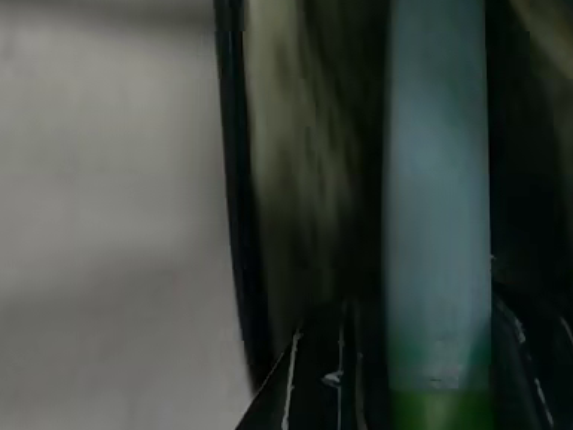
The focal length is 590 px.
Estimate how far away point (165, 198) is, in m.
0.112
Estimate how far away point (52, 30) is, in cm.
10.1
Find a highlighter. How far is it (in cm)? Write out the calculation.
Pixel: (433, 261)
Edges: (383, 262), (490, 258)
Span in the image = √((490 − 383)² + (262 − 258)²) = 107 px
Actual span ≈ 1.5 cm
Distance from the camera = focal length × actual span ÷ span in the image = 590 × 1.5 ÷ 107 = 8.3 cm
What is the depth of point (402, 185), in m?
0.083
